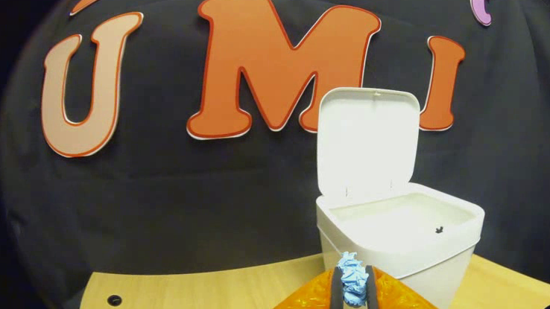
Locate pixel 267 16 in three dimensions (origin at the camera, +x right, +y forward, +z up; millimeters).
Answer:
(-37, 380, 289)

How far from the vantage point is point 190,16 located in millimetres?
351

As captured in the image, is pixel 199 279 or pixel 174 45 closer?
pixel 174 45

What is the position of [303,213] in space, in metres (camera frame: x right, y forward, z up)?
(0.060, 0.519, -0.150)

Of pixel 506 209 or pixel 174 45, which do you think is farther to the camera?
pixel 506 209

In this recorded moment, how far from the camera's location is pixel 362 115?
1.238 feet

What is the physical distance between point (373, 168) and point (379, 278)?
0.32 m

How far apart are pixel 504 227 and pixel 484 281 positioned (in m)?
0.32

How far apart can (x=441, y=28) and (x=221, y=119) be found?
0.64 metres

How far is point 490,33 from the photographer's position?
50.8 centimetres

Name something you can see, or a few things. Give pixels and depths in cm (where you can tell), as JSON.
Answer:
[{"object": "white bin", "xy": [397, 243]}, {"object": "blue crumpled paper", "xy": [352, 280], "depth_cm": 11.2}]

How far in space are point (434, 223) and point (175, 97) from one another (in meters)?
0.51

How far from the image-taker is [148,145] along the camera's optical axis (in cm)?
40.2

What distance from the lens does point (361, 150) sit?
39.0 centimetres

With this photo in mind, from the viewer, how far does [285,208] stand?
1.664ft

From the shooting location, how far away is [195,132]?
412mm

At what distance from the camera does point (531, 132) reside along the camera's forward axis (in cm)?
43.8

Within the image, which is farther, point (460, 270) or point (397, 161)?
point (397, 161)
